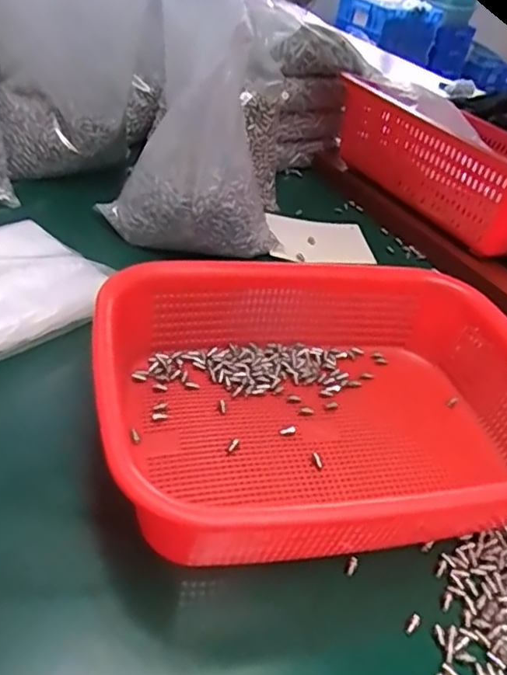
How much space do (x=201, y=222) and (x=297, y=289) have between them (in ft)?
0.379

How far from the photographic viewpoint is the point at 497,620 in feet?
1.031

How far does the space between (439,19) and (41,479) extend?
2565 mm

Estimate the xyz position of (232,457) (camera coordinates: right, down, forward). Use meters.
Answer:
(-0.013, 0.074, 0.363)

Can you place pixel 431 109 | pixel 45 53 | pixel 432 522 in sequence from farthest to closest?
pixel 431 109, pixel 45 53, pixel 432 522

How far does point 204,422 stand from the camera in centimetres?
37.9

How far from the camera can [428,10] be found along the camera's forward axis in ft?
7.539

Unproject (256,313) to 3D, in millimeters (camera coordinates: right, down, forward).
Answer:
(3, -18, 435)

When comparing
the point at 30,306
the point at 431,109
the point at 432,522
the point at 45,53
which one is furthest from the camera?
the point at 431,109

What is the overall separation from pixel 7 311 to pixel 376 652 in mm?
309

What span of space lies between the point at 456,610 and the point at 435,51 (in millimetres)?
2651

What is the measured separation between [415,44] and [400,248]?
2087mm

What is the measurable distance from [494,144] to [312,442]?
0.551 metres

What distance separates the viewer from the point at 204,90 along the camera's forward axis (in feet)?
1.373

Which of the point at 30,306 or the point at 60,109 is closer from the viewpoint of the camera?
the point at 30,306

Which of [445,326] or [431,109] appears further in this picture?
[431,109]

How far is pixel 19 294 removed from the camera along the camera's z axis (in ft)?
1.378

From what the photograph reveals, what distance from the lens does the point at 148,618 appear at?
305 mm

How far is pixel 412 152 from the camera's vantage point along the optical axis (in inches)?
24.22

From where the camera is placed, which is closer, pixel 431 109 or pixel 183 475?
pixel 183 475

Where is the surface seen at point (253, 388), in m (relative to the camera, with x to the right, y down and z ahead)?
(0.000, 0.036, 0.409)

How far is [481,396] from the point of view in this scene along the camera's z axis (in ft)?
1.397

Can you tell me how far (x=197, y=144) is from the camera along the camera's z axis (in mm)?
442
